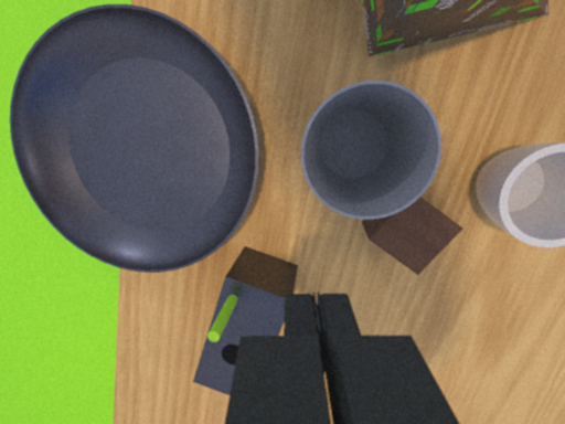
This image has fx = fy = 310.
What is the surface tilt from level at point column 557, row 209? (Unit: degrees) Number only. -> 80
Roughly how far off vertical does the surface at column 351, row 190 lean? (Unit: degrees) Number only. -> 7
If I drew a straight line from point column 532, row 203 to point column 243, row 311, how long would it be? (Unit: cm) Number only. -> 18.1
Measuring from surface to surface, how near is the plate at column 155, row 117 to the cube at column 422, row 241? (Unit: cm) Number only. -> 7.1
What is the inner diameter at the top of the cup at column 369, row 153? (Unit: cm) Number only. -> 5.3
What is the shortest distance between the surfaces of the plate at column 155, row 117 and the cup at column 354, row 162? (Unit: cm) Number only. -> 3.1
